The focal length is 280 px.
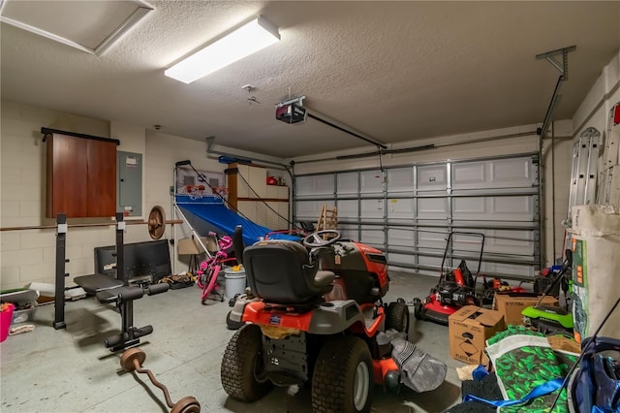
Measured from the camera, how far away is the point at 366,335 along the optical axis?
6.28 ft

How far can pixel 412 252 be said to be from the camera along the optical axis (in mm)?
5734

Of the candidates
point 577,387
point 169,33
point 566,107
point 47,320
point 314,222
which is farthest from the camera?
point 314,222

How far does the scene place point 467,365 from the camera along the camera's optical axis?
220 centimetres

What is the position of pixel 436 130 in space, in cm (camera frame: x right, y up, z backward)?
(233, 140, -507)

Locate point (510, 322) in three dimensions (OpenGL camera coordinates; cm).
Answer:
(206, -119, -283)

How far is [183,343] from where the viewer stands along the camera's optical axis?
2.65 metres

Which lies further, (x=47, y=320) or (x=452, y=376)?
(x=47, y=320)

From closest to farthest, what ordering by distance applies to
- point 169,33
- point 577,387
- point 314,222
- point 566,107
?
point 577,387 → point 169,33 → point 566,107 → point 314,222

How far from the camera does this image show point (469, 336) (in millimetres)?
2311

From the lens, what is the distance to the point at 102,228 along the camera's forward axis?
4383mm

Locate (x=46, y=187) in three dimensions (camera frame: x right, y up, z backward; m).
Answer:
(-3.72, 0.27, -3.88)

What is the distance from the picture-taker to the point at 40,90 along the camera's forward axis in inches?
128

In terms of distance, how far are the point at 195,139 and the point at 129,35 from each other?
359 cm

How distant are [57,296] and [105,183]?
1.85m

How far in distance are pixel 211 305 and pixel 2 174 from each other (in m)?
3.15

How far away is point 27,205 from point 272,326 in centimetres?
427

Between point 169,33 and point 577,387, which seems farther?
point 169,33

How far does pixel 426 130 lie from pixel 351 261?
12.4ft

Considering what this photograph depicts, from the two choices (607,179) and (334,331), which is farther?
(607,179)

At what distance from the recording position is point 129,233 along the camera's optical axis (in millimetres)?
4648

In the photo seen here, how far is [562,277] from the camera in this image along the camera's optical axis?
109 inches

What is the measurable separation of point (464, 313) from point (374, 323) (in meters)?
1.04
